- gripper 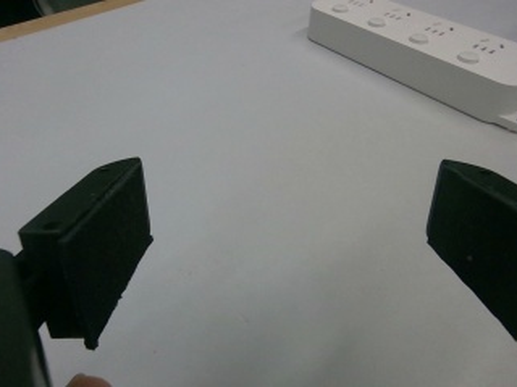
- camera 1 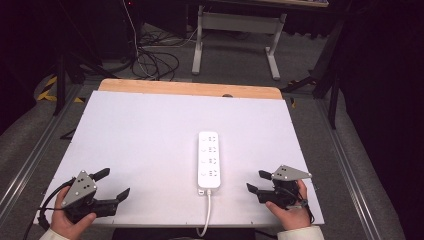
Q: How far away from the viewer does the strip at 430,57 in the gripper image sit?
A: approx. 265mm
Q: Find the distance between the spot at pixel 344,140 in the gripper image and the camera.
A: approx. 249mm
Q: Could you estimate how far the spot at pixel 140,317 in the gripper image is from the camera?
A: approx. 169mm
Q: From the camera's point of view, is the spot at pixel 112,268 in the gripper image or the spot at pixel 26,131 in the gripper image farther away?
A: the spot at pixel 26,131 in the gripper image
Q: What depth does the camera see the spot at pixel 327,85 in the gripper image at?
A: approx. 299mm
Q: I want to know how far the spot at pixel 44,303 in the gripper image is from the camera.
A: approx. 69mm
